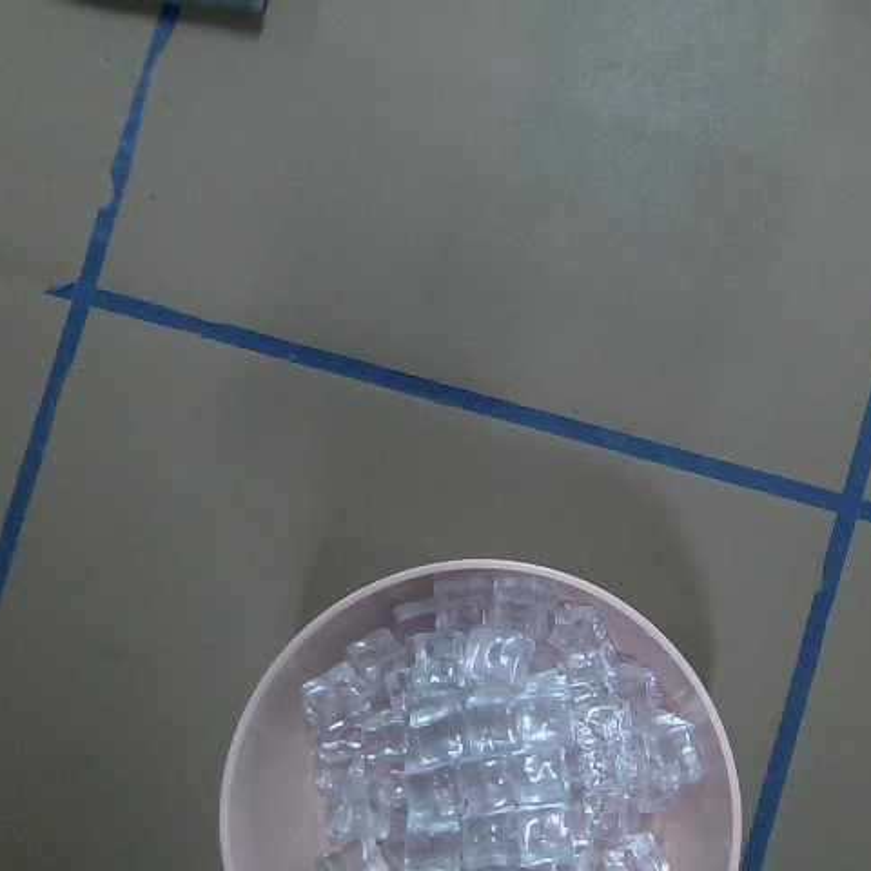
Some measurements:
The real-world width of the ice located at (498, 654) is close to 0.028 meters.
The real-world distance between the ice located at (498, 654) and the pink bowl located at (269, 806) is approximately 0.116 meters.
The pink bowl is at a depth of 0.355 meters.
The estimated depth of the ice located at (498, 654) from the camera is 0.357 meters.
